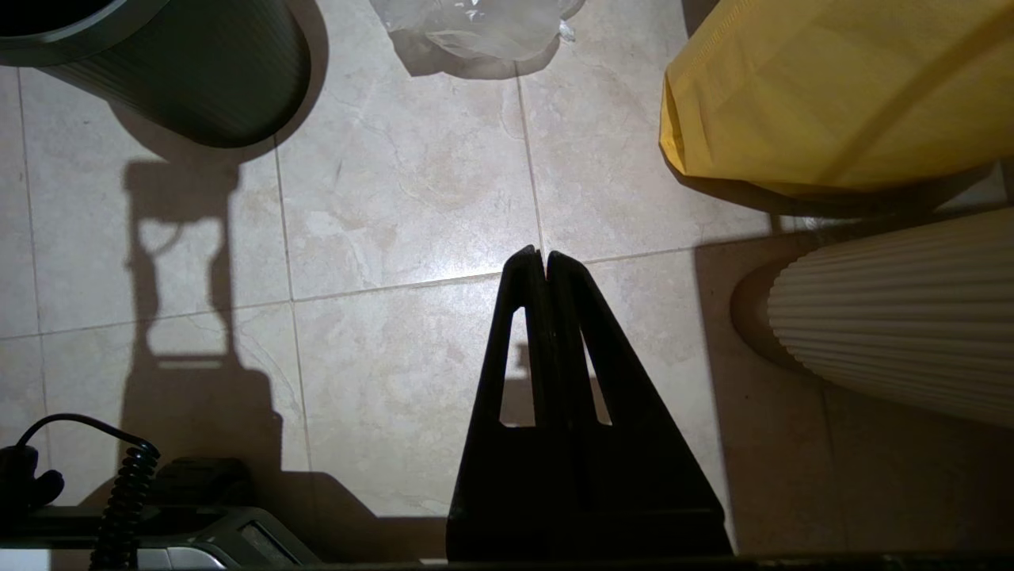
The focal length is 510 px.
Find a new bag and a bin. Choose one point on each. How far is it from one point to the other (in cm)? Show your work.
New bag: pixel (475, 32), depth ≈ 61.5 cm
Bin: pixel (206, 70), depth ≈ 46.3 cm
Offset across the image ≈ 26.0 cm
Depth offset = 61.5 − 46.3 = 15.2 cm
Distance = √(offset across the image² + depth offset²) = √(26.0² + 15.2²) = 30.1 cm
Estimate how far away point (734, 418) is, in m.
0.60
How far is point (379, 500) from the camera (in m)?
0.60
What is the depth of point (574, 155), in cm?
62.3
